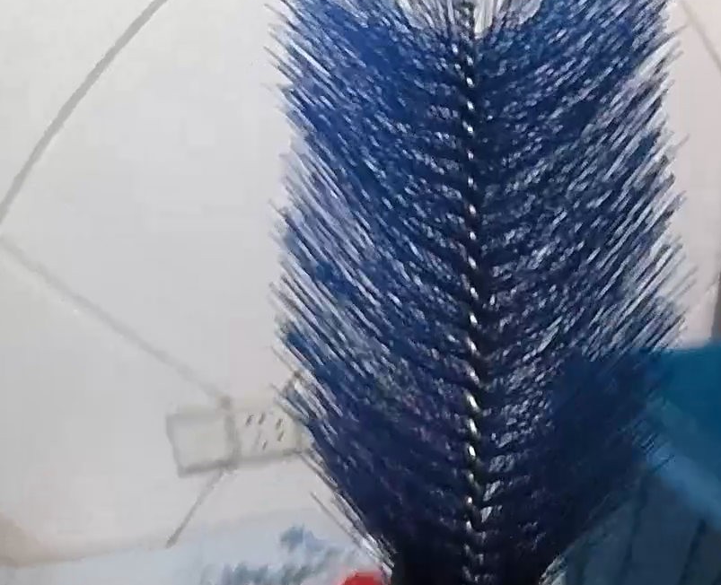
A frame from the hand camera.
Measured from the camera, the spot at pixel (221, 205) is 60.9 centimetres away.
By my estimate, the spot at pixel (703, 167) is 72.0 centimetres from the camera.
Of the two, the spot at pixel (230, 355) and the spot at pixel (128, 135), the farther is the spot at pixel (230, 355).
